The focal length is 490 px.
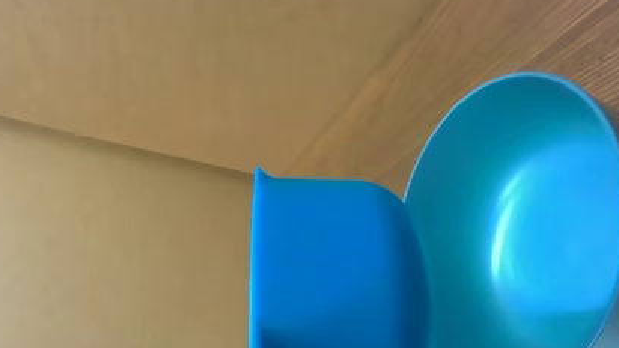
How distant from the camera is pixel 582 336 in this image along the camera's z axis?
10.39 inches

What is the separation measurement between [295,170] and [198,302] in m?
0.312

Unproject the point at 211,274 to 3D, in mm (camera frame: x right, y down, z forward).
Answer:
(-192, 197, 934)

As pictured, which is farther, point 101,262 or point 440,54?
point 101,262

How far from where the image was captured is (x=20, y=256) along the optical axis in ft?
2.663

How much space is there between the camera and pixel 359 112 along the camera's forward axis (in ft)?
2.289

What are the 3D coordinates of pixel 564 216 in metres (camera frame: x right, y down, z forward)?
(0.144, 0.025, 0.291)

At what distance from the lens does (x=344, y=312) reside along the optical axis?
98mm

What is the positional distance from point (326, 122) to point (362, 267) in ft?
2.323

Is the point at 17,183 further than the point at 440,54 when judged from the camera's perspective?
Yes

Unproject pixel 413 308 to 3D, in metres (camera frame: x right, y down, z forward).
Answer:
(0.022, 0.028, 0.103)

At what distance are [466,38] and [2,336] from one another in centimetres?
82.6

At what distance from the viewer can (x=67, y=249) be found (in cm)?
84.5

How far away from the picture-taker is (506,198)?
0.326 meters

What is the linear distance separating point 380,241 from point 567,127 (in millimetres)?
213

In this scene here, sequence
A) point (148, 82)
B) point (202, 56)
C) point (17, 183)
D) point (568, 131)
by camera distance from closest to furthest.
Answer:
point (568, 131), point (202, 56), point (148, 82), point (17, 183)

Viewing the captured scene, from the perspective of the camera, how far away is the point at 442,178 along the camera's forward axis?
1.083 ft

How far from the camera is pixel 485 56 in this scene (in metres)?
0.457

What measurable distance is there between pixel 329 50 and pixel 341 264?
0.572m

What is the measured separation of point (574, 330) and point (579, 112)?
0.379ft

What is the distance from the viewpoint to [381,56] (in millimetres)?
649

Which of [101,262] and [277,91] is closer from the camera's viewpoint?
[277,91]

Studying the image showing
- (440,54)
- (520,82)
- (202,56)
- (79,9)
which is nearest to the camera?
(520,82)
